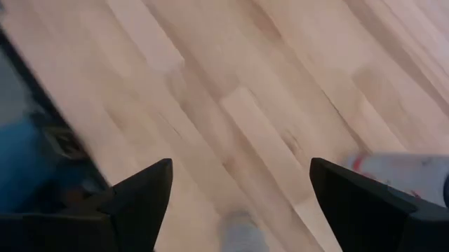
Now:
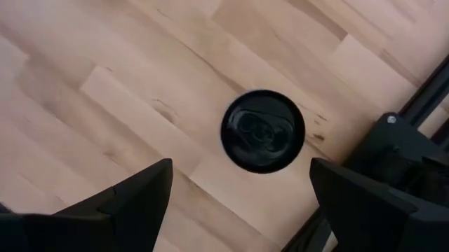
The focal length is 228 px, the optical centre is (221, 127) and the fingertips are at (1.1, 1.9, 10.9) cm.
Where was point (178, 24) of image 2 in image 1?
[322, 73]
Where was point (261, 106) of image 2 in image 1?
out of view
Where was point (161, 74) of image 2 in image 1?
[296, 110]
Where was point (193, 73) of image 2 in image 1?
[324, 117]
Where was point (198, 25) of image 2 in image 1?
[339, 79]
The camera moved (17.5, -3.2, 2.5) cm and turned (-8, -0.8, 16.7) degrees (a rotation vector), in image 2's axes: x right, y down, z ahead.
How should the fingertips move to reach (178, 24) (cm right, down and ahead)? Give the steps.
Match in image 1: (322, 73)
Lens distortion: small
Without the rotation = (322, 73) rotated by (8, 0.8, -16.7) degrees = (306, 8)
Parallax in x = 306 - 178 = 128 px
Pixels from centre = 306 - 221 = 85 px
Depth = (focal length * move right - pixels from centre * move ahead) / parallax = (228 * 17.5 - 85 * 2.5) / 128 = (3990 - 212.5) / 128 = 3777.5 / 128 = 29.5 cm
Right of the camera: about -5.6 cm
Down from the camera: about -13.5 cm
Offset = (right, down, depth) - fingertips = (-5.6, -13.5, 29.5) - (1.1, 1.9, 10.9) = (-6.7, -15.4, 18.6) cm
Between the fingers? no
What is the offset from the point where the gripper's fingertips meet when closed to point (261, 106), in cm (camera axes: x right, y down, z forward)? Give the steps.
Match in image 1: out of view, so can't triangulate
Depth: about 14.5 cm
Right of the camera = (x - centre x) * depth / focal length = (261 - 221) * 14.5 / 228 = 2.5 cm
Down from the camera = (y - centre y) * depth / focal length = (106 - 127) * 14.5 / 228 = -1.3 cm
Offset = (right, down, depth) - fingertips = (2.5, -1.3, 14.5) - (1.1, 1.9, 10.9) = (1.4, -3.2, 3.6) cm
Between the fingers? no
